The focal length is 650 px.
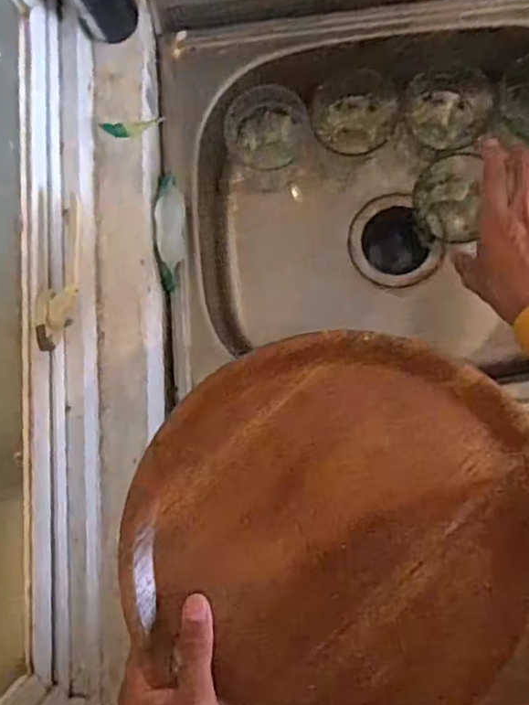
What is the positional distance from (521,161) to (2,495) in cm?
51.1

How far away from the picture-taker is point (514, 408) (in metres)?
0.436

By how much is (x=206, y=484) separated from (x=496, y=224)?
1.069 ft

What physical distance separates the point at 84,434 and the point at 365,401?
0.877ft

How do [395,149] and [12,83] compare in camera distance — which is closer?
[12,83]

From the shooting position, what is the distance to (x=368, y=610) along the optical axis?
1.464ft

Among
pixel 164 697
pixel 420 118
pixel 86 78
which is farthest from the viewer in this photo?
pixel 420 118

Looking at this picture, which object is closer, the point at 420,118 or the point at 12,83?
the point at 12,83

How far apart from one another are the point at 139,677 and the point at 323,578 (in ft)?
0.455

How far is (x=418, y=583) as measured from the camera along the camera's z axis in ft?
1.462

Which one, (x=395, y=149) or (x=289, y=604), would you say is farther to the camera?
(x=395, y=149)

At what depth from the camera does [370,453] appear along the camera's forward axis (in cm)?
45.1

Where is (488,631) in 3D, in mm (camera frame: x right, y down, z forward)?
(146, 183, 437)

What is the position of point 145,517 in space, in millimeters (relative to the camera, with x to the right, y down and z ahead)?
(-81, 112, 437)

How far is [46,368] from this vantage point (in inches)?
21.75

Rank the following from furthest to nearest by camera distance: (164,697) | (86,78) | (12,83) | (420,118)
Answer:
1. (420,118)
2. (86,78)
3. (12,83)
4. (164,697)

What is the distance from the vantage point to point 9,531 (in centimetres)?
50.3

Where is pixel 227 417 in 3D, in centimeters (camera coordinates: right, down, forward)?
(-2.6, 4.5, 44.7)

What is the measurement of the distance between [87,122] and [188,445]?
0.338m

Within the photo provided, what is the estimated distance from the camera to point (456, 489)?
1.465 ft

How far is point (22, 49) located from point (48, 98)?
44 mm

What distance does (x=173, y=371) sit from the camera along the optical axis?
25.78 inches

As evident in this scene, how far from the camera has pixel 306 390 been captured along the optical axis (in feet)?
1.474
